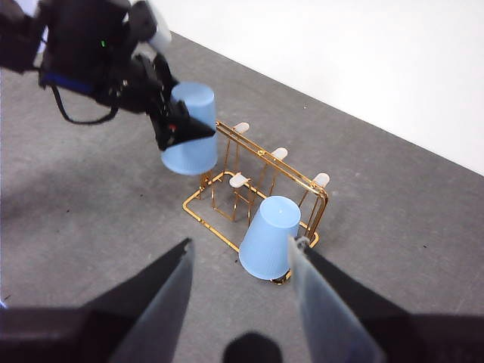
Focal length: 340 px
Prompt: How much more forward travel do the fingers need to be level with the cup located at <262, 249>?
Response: It's 11.0 in.

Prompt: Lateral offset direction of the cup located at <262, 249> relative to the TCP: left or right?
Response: Right, as far as I can tell.

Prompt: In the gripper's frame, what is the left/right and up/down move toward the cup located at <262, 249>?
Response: It's 0.8 in right and 7.2 in down in the gripper's frame.

